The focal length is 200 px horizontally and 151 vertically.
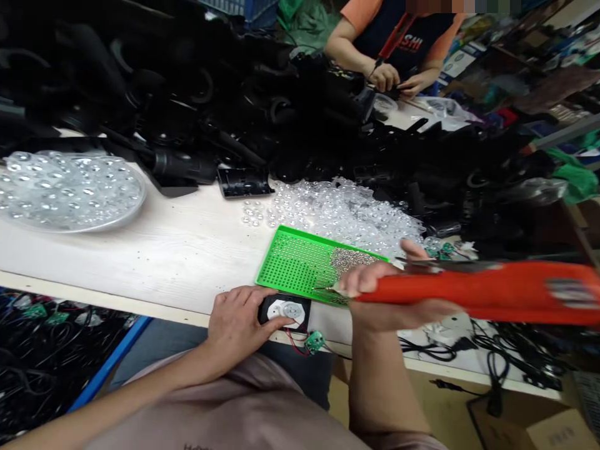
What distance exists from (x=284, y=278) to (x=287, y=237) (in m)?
0.10

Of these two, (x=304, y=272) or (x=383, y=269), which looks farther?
(x=304, y=272)

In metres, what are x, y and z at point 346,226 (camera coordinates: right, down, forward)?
(0.092, 0.004, 0.428)

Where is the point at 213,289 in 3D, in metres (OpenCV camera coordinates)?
(-0.145, 0.142, 0.312)

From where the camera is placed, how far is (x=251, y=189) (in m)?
0.43

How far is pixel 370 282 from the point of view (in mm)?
210

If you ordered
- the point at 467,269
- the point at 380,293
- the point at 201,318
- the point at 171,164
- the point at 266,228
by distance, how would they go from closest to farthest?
the point at 467,269 → the point at 380,293 → the point at 201,318 → the point at 171,164 → the point at 266,228

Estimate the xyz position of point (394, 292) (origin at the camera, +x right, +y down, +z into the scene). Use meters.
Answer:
(0.085, 0.083, 0.198)

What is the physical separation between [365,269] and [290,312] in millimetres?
150

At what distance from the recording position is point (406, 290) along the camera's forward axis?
19.1 centimetres

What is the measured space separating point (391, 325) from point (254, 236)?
0.28m

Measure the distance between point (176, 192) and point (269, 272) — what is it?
0.855 feet

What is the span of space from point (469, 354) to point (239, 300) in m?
0.51

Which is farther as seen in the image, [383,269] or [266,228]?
[266,228]

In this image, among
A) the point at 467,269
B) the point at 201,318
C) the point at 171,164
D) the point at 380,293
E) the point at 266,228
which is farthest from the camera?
the point at 266,228

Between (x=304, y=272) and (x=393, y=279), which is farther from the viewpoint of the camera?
(x=304, y=272)

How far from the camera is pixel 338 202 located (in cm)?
43.0

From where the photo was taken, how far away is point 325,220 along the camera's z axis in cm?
44.3

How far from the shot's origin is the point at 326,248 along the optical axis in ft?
1.39

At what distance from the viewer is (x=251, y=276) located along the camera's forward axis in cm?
35.0

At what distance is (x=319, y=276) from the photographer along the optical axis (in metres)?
0.38

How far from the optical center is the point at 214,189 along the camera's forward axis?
398mm

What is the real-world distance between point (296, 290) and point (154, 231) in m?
0.29
